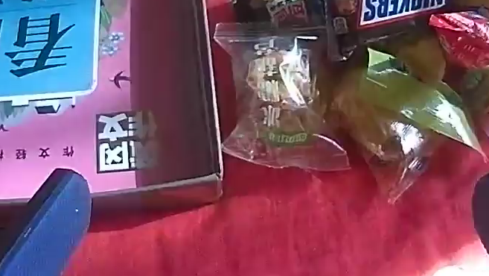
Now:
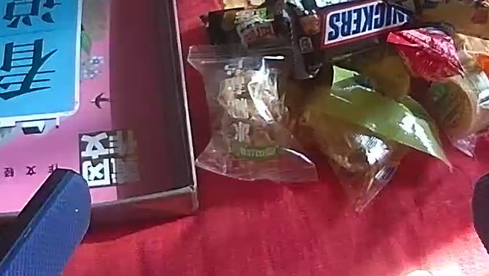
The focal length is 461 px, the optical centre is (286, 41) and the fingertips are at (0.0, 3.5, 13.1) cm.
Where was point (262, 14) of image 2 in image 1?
out of view
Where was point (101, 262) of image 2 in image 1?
[118, 251]
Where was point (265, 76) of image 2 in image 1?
[297, 57]
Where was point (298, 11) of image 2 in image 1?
out of view
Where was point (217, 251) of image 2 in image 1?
[241, 241]
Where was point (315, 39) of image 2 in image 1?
[350, 20]
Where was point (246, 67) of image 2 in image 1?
[278, 47]
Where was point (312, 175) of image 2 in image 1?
[343, 163]
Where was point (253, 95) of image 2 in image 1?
[285, 76]
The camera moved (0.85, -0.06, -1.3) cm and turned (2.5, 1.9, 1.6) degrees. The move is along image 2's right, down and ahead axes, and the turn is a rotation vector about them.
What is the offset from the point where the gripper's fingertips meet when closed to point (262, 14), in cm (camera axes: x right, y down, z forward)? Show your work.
Match in image 1: out of view, so can't triangulate
Depth by eye ~ 25.6 cm
Right of the camera = (x - centre x) * depth / focal length = (262 - 286) * 25.6 / 461 = -1.3 cm
Down from the camera = (y - centre y) * depth / focal length = (14 - 41) * 25.6 / 461 = -1.5 cm
Offset = (right, down, depth) - fingertips = (-1.3, -1.5, 25.6) - (0.0, 3.5, 13.1) = (-1.3, -5.0, 12.5) cm
If I closed now, would that point be between the fingertips? no
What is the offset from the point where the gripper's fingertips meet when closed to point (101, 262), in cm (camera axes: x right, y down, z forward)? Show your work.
Match in image 1: (118, 251)
Lens distortion: too large to triangulate
Depth by eye ~ 18.4 cm
Right of the camera ~ -8.6 cm
Down from the camera ~ 10.2 cm
Offset = (right, down, depth) - fingertips = (-8.6, 10.2, 18.4) - (0.0, 3.5, 13.1) = (-8.6, 6.7, 5.3) cm
If I closed now, would that point be between the fingertips? no
